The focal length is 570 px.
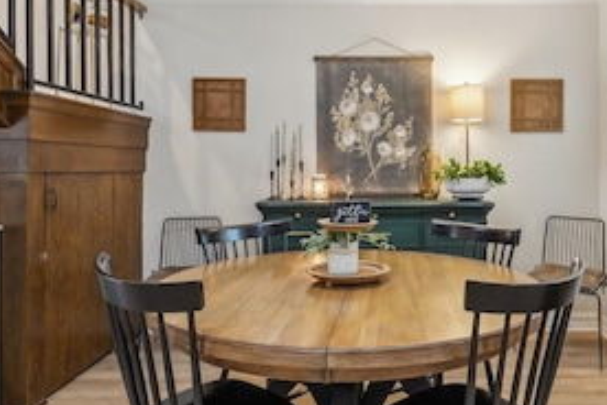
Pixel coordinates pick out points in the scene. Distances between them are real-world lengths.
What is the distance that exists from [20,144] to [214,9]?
6.52ft

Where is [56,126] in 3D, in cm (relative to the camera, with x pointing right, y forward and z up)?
(-128, 320, 42)

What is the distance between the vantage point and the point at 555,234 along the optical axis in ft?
13.5

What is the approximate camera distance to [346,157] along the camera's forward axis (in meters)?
4.34

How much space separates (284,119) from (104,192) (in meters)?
1.39

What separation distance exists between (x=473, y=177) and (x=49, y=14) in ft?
9.24

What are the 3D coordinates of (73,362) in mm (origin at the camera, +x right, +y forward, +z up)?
(-1260, 3488, -879)

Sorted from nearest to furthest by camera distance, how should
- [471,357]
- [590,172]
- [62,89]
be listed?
1. [471,357]
2. [62,89]
3. [590,172]

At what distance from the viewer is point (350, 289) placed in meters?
2.09

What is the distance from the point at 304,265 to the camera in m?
2.54

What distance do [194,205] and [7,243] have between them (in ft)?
5.32

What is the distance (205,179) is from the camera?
4.54 meters

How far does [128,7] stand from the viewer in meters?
4.39

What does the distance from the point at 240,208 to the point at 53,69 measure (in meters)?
1.58

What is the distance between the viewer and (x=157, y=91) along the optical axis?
14.9 feet

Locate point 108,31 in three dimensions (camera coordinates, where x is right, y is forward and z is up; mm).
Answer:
(-1343, 4175, 1227)

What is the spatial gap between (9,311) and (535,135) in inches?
140

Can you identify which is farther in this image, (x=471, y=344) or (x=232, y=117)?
(x=232, y=117)

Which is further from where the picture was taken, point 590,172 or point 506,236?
point 590,172

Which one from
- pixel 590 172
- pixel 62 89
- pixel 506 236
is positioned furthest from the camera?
pixel 590 172

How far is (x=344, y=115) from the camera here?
4331mm

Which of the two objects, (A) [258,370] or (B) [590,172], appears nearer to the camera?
(A) [258,370]

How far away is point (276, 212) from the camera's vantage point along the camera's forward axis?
4084mm
